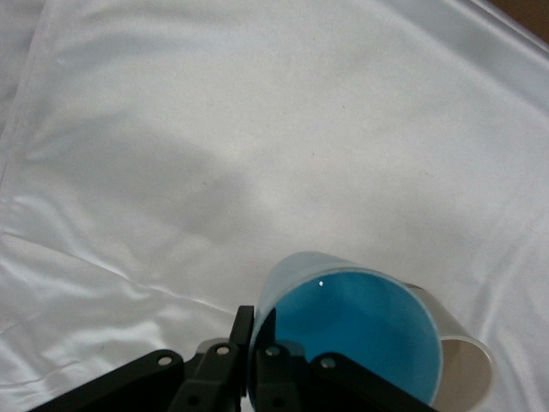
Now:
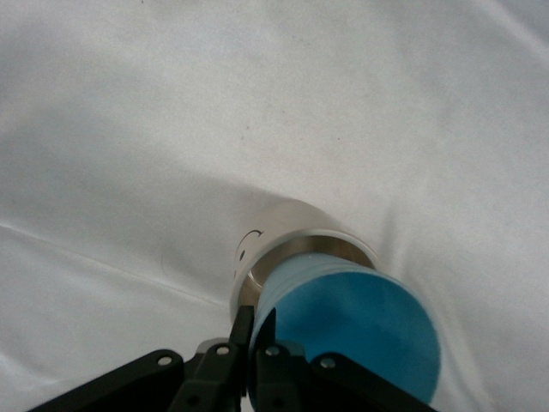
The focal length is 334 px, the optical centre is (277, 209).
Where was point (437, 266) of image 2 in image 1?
[518, 333]
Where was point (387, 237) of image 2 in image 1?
[478, 312]
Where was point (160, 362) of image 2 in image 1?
on the gripper
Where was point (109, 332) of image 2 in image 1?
hidden
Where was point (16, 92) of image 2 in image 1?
[224, 221]
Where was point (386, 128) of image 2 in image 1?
[485, 236]
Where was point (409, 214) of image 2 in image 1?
[498, 296]
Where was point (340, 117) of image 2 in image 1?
[451, 229]
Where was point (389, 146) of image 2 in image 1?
[486, 248]
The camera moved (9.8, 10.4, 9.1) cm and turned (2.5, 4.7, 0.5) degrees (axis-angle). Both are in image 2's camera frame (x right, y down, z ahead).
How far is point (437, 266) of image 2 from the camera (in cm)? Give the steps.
In image 1: (518, 333)
Lens distortion: small
Without the rotation = (518, 333) rotated by (-2.5, -4.7, -0.5) degrees = (483, 341)
Disparity in y = 341 − 266 = 75 px
Pixels from centre = 341 − 209 = 132 px
Depth = (focal length × move down − pixels from centre × move ahead) / disparity = (334 × 10.4 − 132 × 9.1) / 75 = (3473.6 − 1201.2) / 75 = 2272.4 / 75 = 30.3 cm
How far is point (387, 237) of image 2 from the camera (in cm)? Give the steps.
In image 1: (478, 312)
Lens distortion: small
Without the rotation = (478, 312) rotated by (-2.5, -4.7, -0.5) degrees = (446, 322)
Disparity in y = 322 − 237 = 85 px
Pixels from centre = 322 − 209 = 113 px
Depth = (focal length × move down − pixels from centre × move ahead) / disparity = (334 × 10.4 − 113 × 9.1) / 85 = (3473.6 − 1028.3) / 85 = 2445.3 / 85 = 28.8 cm
